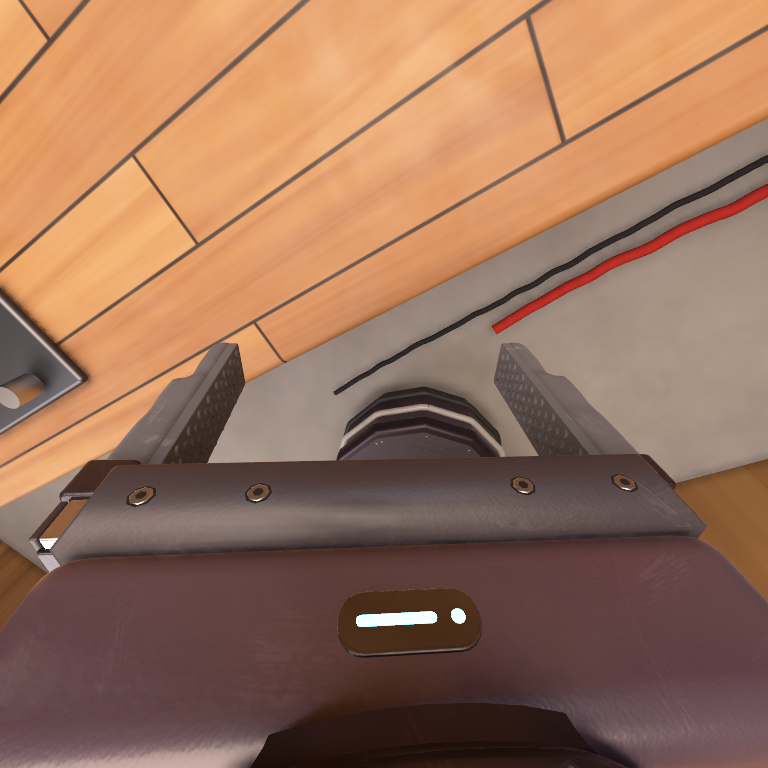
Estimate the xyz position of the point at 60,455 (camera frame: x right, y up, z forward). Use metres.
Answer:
(-0.316, -0.070, 0.365)

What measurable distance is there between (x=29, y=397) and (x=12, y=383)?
0.048ft

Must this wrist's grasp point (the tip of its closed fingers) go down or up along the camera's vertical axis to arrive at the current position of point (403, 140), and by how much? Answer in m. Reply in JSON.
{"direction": "up", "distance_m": 0.127}

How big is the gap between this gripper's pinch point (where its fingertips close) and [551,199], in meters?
0.150

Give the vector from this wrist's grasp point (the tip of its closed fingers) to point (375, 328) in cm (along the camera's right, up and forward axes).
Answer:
(-2.0, 15.4, 93.4)

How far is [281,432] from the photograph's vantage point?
52.24 inches

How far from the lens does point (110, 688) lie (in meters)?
0.043

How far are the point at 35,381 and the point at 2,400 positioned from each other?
0.024 m

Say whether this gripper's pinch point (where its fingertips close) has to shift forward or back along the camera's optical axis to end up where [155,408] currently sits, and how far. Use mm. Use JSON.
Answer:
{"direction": "back", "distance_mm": 51}

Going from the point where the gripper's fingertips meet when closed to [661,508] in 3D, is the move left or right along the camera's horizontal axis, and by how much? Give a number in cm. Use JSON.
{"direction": "right", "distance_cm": 5.6}

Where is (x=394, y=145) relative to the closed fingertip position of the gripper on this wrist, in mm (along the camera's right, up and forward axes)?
(11, 125, 47)

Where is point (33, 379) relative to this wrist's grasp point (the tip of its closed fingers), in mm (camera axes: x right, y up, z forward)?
(-278, -5, 138)

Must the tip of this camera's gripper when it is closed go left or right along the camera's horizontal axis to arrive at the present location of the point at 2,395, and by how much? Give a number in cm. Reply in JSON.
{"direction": "left", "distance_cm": 29.0}

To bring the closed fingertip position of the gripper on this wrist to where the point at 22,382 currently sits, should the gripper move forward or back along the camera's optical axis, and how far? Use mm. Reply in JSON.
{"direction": "forward", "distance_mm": 131}

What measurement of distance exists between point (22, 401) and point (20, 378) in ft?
0.063

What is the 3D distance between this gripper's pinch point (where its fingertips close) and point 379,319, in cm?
93.6

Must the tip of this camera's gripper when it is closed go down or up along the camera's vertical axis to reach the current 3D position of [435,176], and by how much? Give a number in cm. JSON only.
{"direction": "up", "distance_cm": 11.1}

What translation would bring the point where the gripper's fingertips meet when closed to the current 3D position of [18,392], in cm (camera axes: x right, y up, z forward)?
(-27.8, -1.6, 12.6)

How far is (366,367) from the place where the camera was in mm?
1164

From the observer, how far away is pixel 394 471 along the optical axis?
0.246 ft
